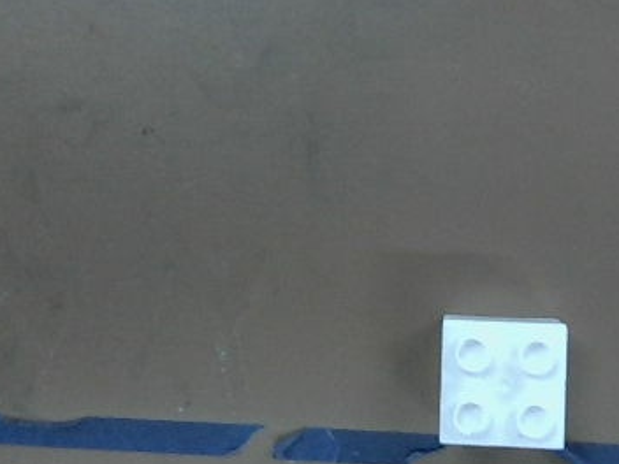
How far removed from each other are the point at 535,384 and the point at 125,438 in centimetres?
11.9

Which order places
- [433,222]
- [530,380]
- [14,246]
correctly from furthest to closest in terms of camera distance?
[14,246]
[433,222]
[530,380]

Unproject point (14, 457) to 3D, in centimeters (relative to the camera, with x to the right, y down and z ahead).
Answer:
(-8.5, 6.6, 24.8)

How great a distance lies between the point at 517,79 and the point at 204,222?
94 mm

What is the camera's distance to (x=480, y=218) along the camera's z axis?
0.713 feet

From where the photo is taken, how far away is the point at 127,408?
24.0 cm

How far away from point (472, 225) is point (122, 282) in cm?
10.0

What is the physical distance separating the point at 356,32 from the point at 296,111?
0.027 meters

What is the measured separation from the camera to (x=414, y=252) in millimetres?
222

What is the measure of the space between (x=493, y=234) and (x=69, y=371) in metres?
0.127

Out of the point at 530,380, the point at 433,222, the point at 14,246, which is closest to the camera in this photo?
the point at 530,380

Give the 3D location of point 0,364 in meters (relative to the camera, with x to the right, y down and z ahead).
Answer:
(-0.088, 0.038, 0.246)

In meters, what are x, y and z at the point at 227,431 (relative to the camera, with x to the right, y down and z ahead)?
(-0.023, 0.057, 0.235)

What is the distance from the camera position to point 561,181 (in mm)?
213

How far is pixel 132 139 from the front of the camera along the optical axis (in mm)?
233

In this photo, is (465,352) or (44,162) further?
(44,162)

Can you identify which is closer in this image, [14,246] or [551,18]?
[551,18]

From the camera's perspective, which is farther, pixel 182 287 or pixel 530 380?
pixel 182 287

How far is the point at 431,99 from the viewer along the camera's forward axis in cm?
21.7

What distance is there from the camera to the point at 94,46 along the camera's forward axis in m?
0.233

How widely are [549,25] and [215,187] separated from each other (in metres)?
0.100

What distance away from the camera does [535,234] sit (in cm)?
21.5

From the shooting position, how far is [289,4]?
222 mm
